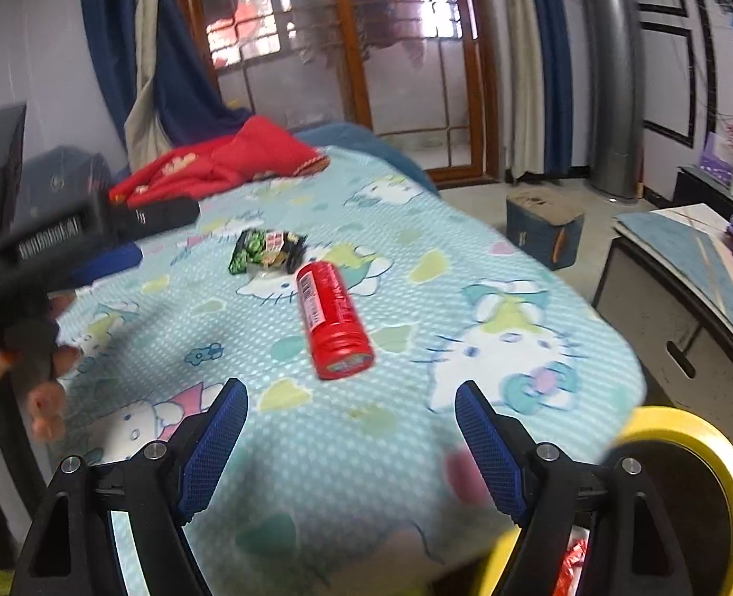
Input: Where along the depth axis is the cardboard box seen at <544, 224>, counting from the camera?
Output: Roughly 102.1 cm
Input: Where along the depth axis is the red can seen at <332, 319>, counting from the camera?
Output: Roughly 18.8 cm
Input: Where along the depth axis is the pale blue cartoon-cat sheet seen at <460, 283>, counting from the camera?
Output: Roughly 23.0 cm
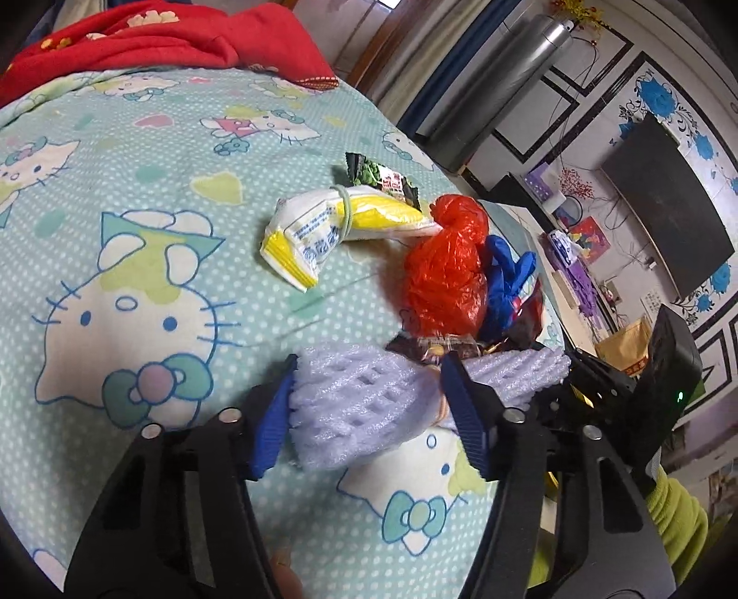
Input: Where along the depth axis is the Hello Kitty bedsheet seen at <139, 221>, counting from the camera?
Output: Roughly 11.2 cm
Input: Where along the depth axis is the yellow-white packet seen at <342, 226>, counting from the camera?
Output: Roughly 15.5 cm
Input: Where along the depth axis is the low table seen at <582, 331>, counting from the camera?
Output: Roughly 81.7 cm
